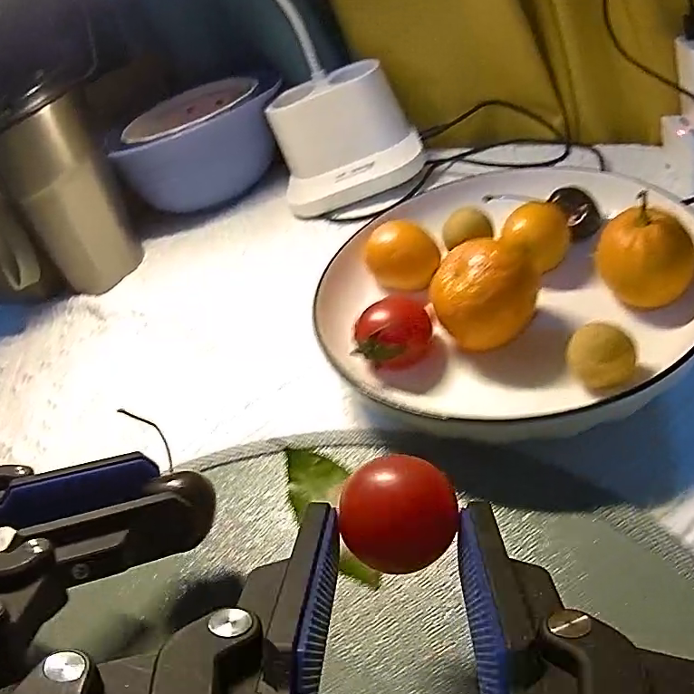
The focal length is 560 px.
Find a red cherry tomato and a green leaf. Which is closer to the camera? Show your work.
Red cherry tomato: at (396, 505), depth ≈ 11.4 cm
Green leaf: at (315, 480), depth ≈ 19.9 cm
Comparison: 11.4 < 19.9
Closer to the camera: red cherry tomato
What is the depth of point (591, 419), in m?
0.167
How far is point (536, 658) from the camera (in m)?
0.073
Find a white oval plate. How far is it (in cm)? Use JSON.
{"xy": [512, 394], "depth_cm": 20.8}
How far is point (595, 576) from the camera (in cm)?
15.1
